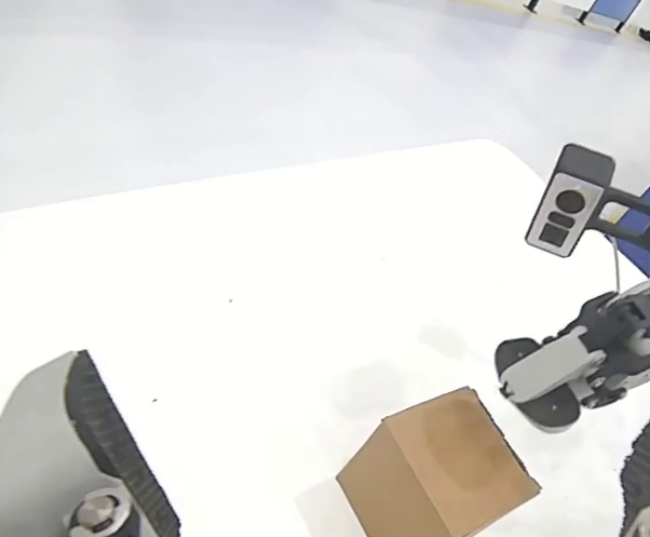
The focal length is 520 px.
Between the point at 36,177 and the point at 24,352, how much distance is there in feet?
4.108

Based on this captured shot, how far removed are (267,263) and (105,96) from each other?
5.002ft

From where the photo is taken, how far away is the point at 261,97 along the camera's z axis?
2.128 meters

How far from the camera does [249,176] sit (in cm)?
55.6

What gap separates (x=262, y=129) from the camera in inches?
77.84

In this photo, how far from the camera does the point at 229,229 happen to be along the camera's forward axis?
1.601ft

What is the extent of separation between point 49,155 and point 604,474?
1.532 m

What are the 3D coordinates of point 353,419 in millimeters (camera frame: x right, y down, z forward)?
(21, 113, 382)

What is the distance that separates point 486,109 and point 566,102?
3.666 feet

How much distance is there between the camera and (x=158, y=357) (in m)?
0.367

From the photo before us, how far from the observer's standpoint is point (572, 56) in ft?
15.410

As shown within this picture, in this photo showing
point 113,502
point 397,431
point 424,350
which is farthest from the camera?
point 424,350

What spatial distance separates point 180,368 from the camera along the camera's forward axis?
14.39 inches

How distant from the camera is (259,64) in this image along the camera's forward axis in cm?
229.8

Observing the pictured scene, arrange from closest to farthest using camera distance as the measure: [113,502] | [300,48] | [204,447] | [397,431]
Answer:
1. [113,502]
2. [397,431]
3. [204,447]
4. [300,48]

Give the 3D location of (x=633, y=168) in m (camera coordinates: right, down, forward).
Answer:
(2.043, -0.688, 3.379)

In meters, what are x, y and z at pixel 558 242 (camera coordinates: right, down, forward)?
(0.156, -0.019, 0.339)

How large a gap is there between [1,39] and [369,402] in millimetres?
1885

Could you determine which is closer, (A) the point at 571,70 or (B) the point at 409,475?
(B) the point at 409,475

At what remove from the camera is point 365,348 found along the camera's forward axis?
0.440 m

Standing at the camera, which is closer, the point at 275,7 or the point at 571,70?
the point at 275,7

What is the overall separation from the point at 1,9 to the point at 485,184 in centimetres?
185.7

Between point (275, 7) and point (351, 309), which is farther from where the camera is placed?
point (275, 7)
